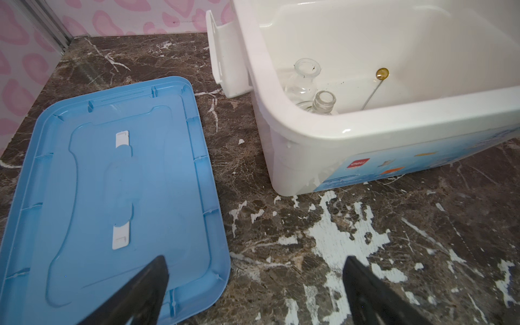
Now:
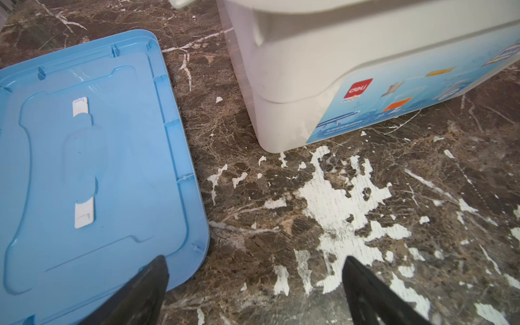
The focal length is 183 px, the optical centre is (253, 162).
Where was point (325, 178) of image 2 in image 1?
[332, 220]
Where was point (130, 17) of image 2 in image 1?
[167, 62]
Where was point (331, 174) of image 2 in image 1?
[337, 217]
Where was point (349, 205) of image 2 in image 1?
[353, 247]
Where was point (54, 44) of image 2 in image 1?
[101, 81]
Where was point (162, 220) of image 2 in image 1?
[188, 248]
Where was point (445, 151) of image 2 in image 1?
[437, 204]
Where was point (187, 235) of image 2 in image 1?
[210, 264]
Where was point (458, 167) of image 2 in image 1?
[448, 220]
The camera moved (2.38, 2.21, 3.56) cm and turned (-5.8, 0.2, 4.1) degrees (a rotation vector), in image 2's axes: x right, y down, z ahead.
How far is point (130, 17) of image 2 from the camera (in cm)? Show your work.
Match in image 1: (167, 62)
Lens distortion: small, but non-square pixels can throw off triangulation
Depth ≈ 31.8 cm
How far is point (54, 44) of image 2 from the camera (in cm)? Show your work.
Match in image 1: (101, 81)
Lens distortion: small, but non-square pixels can throw off triangulation
Depth ≈ 30.0 cm
